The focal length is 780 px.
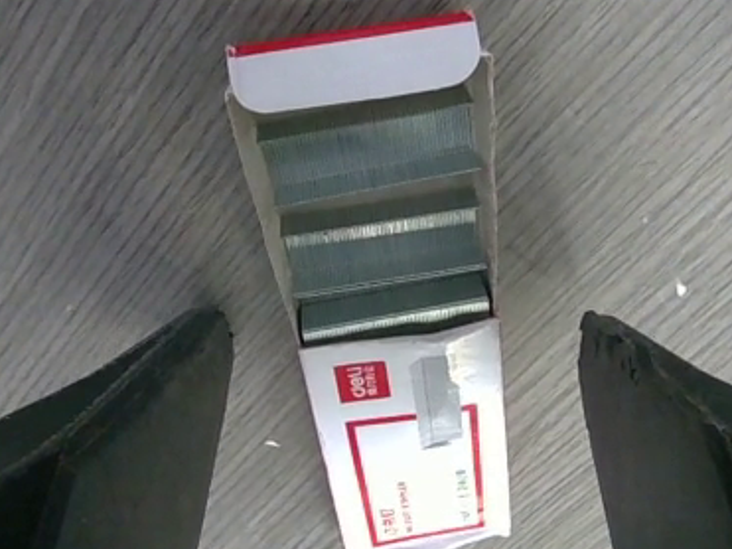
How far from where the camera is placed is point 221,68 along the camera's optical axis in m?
0.12

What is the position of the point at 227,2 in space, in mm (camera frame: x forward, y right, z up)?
(118, -21, 42)

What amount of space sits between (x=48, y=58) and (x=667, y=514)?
0.11 meters

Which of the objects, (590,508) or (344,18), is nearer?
(344,18)

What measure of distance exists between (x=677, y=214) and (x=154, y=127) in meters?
0.10

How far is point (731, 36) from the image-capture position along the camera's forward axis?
127 mm

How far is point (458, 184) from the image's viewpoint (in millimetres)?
138

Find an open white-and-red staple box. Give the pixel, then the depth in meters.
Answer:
(387, 445), 0.162 meters

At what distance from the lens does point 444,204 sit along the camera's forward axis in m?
0.14

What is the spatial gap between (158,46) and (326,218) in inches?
1.58

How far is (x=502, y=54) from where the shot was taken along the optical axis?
12.6 centimetres

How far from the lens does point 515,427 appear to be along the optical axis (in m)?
0.18

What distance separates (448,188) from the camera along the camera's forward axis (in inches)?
5.43

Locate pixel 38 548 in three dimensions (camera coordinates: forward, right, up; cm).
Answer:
(7.5, -3.0, -2.5)

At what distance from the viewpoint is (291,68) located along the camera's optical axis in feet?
0.38

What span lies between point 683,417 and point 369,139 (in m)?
0.07

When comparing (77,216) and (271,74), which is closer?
(271,74)
